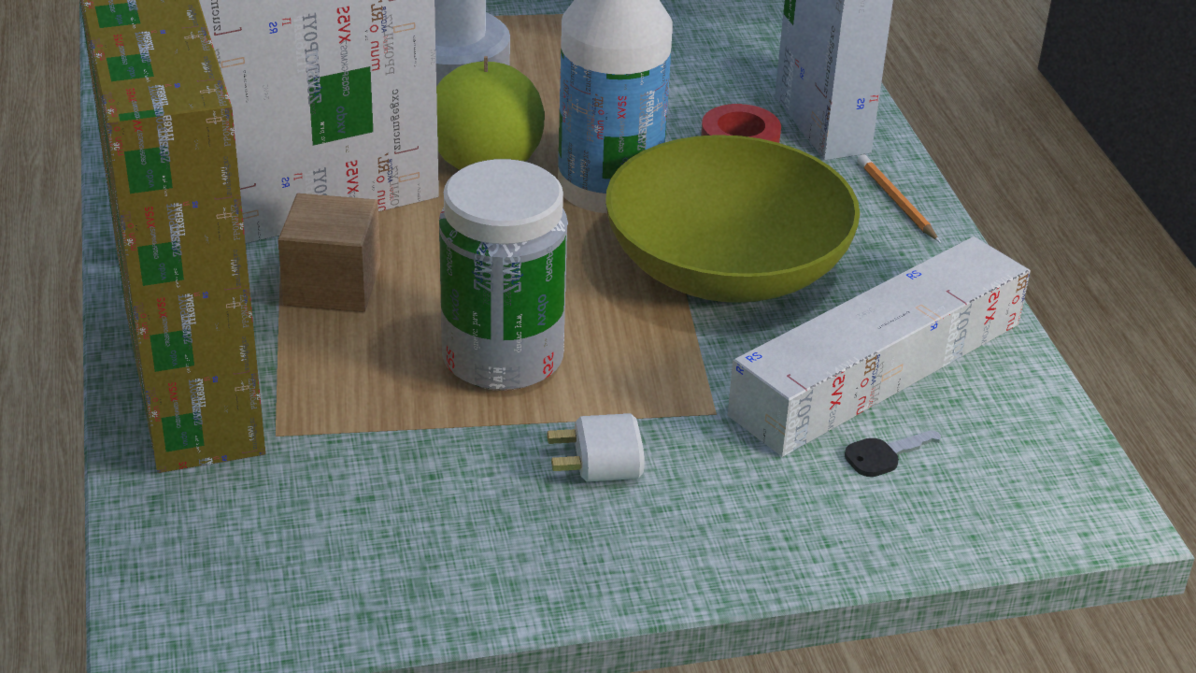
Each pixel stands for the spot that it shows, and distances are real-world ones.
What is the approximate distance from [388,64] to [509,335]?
0.210m

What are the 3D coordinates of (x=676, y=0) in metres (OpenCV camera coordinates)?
(0.059, -0.255, 1.446)

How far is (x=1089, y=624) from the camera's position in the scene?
6.645ft

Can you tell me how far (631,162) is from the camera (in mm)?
1179

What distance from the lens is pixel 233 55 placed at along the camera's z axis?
3.593 ft

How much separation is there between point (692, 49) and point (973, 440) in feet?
1.482

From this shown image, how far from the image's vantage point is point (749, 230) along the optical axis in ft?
3.926

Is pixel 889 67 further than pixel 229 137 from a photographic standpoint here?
Yes

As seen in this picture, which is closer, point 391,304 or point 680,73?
point 391,304

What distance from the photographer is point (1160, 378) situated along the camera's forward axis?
7.759ft

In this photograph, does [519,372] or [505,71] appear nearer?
[519,372]

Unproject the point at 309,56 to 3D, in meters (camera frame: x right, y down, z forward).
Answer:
(-0.169, -0.164, 1.119)

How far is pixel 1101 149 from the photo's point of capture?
9.150 ft

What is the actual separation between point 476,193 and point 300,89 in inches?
6.75

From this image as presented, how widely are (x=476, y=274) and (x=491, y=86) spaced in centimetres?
22.3

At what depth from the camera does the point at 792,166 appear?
1201 millimetres

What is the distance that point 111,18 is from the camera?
951 mm
